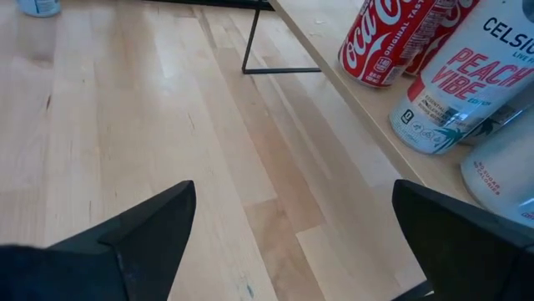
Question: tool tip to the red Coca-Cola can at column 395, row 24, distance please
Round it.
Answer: I estimate 7 in.

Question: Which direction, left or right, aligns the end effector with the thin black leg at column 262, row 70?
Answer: Going by the photo, left.

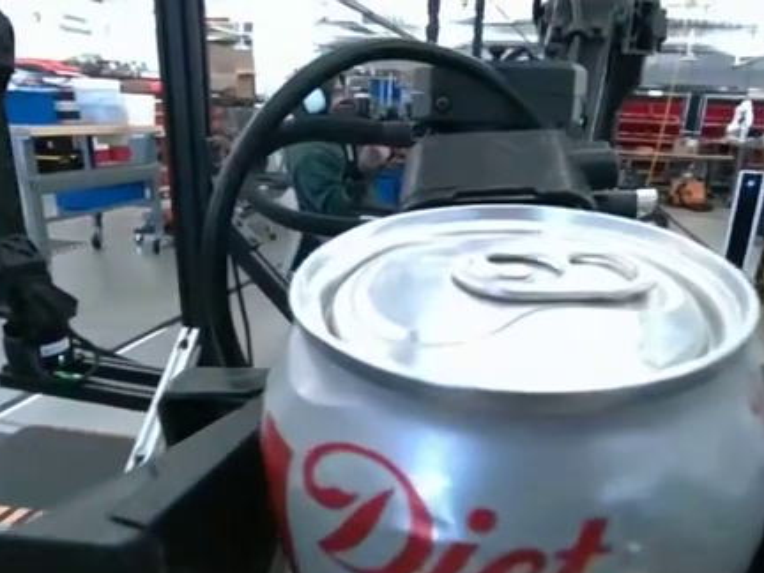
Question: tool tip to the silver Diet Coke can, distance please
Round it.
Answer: I estimate 2 in.

